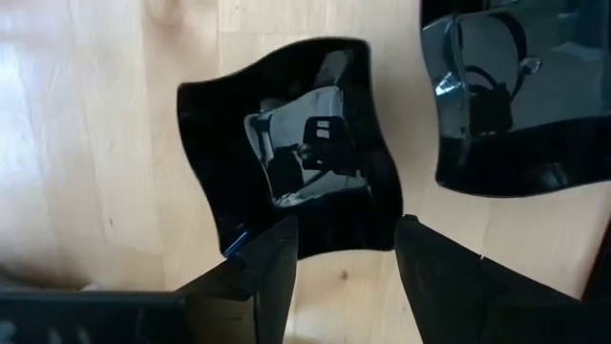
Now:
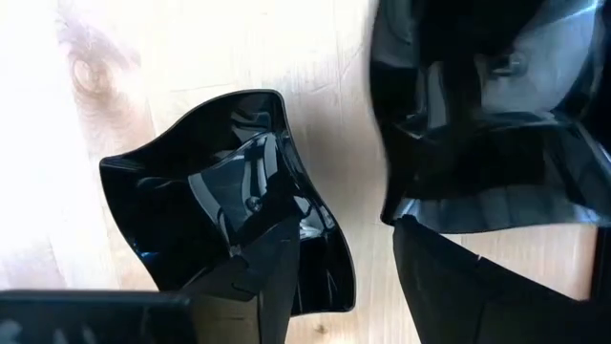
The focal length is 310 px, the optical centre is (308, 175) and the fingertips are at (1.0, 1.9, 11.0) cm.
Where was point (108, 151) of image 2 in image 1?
[168, 82]
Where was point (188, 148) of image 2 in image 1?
[255, 87]
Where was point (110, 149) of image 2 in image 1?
[170, 80]
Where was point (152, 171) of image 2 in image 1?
[216, 105]
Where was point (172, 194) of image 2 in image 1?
[233, 130]
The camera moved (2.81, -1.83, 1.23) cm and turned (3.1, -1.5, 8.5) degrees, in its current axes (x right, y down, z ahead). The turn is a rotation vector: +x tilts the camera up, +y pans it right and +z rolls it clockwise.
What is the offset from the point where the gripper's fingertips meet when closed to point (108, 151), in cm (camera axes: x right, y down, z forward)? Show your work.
Match in image 1: (168, 82)
Lens distortion: small
Without the rotation = (168, 82) rotated by (-3.1, 1.5, -8.5) degrees = (169, 121)
Shift in x = 169 - 108 = 61 px
Pixels from centre = 169 - 308 = -139 px
Depth = (focal length * move right - pixels from centre * move ahead) / shift = (310 * 2.81 - (-139) * 1.23) / 61 = (871.1 - (-170.97)) / 61 = 1042.07 / 61 = 17.1 cm
Right of the camera = (x - centre x) * depth / focal length = (108 - 308) * 17.1 / 310 = -11.0 cm
Down from the camera = (y - centre y) * depth / focal length = (151 - 175) * 17.1 / 310 = -1.3 cm
Offset = (right, down, depth) - fingertips = (-11.0, -1.3, 17.1) - (1.0, 1.9, 11.0) = (-12.0, -3.2, 6.1) cm
Would the fingertips close on that exact spot? no
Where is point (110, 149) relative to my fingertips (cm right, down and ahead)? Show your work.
Match in image 1: (170, 80)
Lens distortion: small
Without the rotation = (170, 80) rotated by (-3.1, 1.5, -8.5) degrees = (170, 119)
Shift in x = 170 - 110 = 60 px
Pixels from centre = 170 - 308 = -138 px
Depth = (focal length * move right - pixels from centre * move ahead) / shift = (310 * 2.81 - (-138) * 1.23) / 60 = (871.1 - (-169.74)) / 60 = 1040.84 / 60 = 17.3 cm
Right of the camera: about -11.2 cm
Down from the camera: about -1.4 cm
Offset = (right, down, depth) - fingertips = (-11.2, -1.4, 17.3) - (1.0, 1.9, 11.0) = (-12.2, -3.3, 6.3) cm
Would the fingertips close on that exact spot? no
